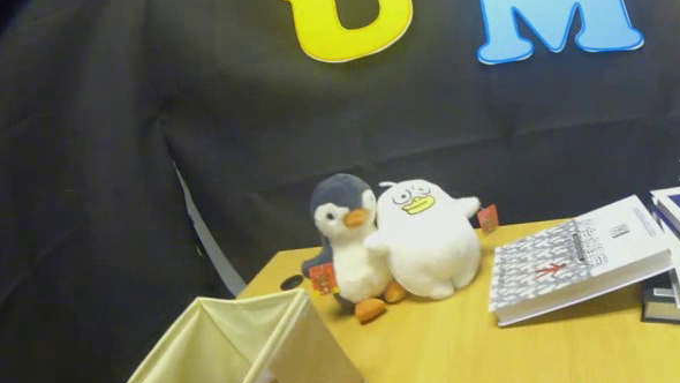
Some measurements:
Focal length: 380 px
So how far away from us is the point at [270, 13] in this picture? 828mm
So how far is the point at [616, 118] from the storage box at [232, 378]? 858mm
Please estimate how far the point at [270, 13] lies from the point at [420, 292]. 800mm
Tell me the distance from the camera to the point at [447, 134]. 769mm
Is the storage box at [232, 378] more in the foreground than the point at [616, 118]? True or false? True
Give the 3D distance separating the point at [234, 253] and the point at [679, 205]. 1132mm
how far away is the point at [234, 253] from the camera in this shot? 1151mm
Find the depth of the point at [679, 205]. 344mm
